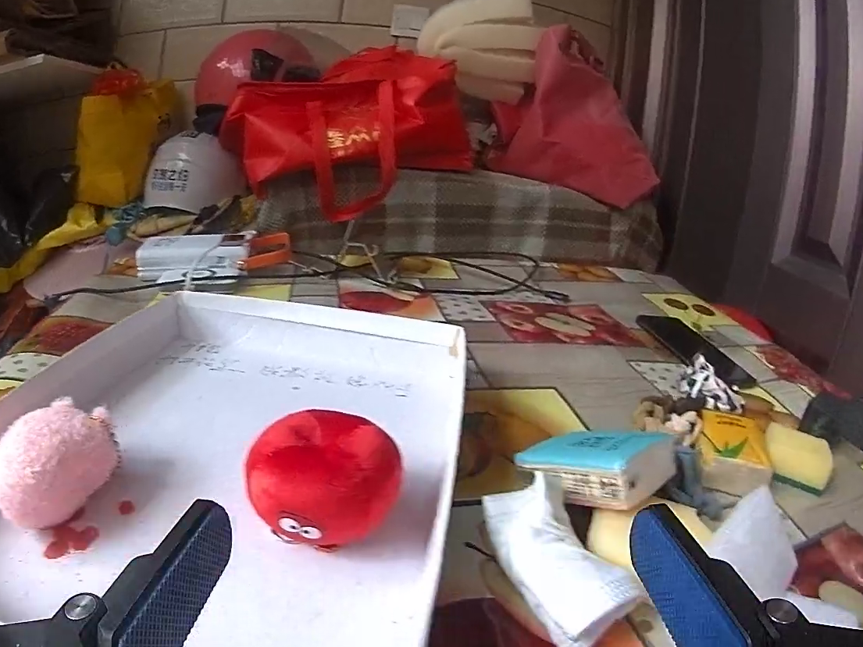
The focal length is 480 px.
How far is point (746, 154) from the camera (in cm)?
76.7
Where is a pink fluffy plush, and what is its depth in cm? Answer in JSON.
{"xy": [56, 453], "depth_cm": 16.7}
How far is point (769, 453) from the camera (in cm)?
28.0
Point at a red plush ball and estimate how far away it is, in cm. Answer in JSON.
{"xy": [321, 471], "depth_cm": 18.0}
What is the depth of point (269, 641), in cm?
15.4
